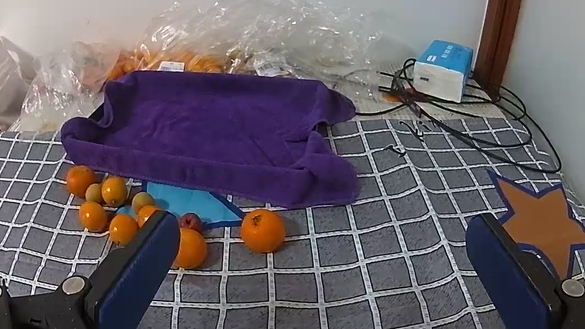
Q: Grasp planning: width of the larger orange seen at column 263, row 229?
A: It's about 4.1 cm across.
